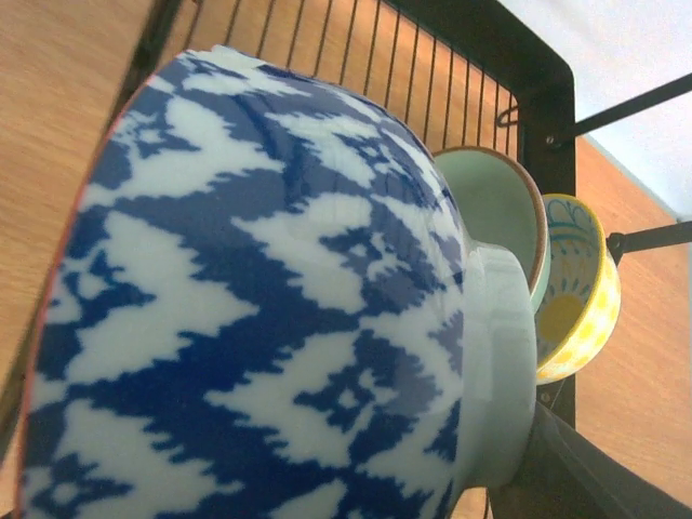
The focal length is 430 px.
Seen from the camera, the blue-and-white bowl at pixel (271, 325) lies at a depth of 5 centimeters.
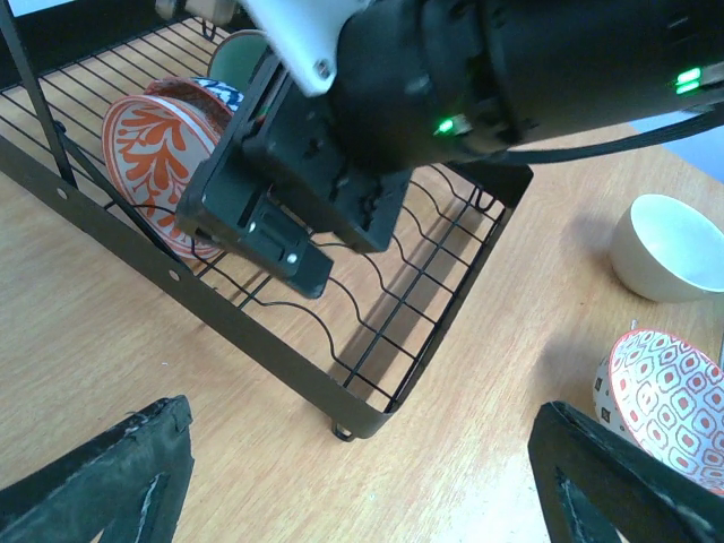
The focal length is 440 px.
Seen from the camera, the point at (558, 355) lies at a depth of 38 centimeters.
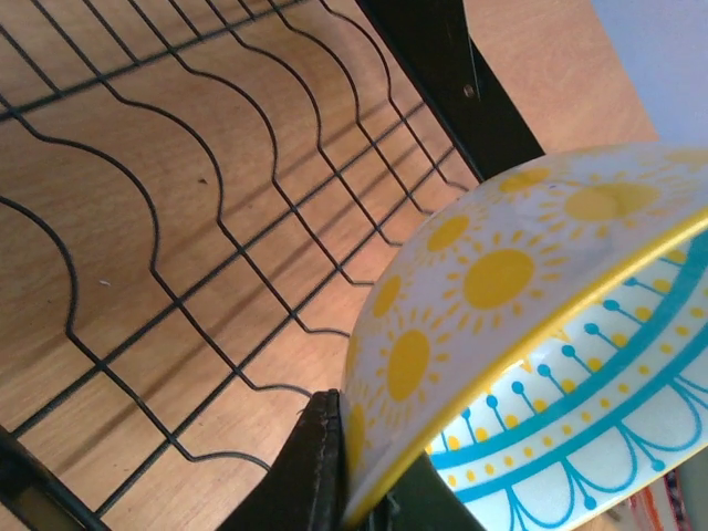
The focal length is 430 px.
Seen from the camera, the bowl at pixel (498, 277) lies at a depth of 7 centimeters.
